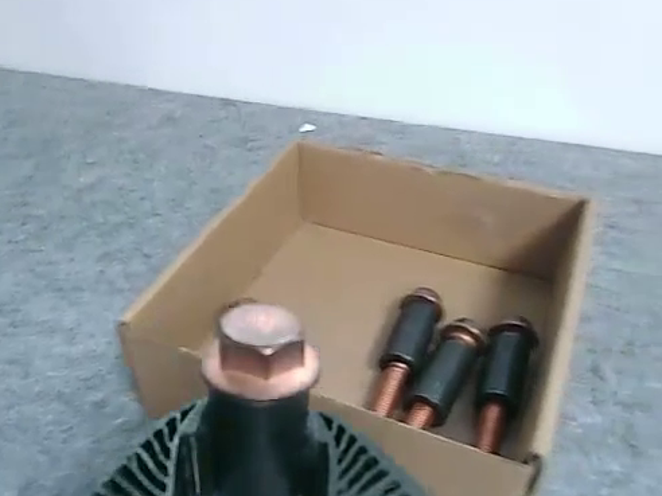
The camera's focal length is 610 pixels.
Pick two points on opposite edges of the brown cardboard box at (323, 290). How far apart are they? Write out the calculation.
Real size ≈ 15.1 cm
Edges: (194, 240), (564, 383)
Size in the image = sqrt((564 - 194)^2 + (383 - 240)^2) = 397 px
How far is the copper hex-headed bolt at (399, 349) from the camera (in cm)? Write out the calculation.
Real size ≈ 1.6 cm
Edges: (385, 344), (422, 359)
Size in the image = sqrt((422 - 385)^2 + (359 - 344)^2) = 40 px
Distance = focal length * real size / size in the image = 610 * 1.6 / 40 = 24.4 cm
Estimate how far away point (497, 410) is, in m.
0.23
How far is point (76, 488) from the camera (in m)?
0.23
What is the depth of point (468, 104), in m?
0.42
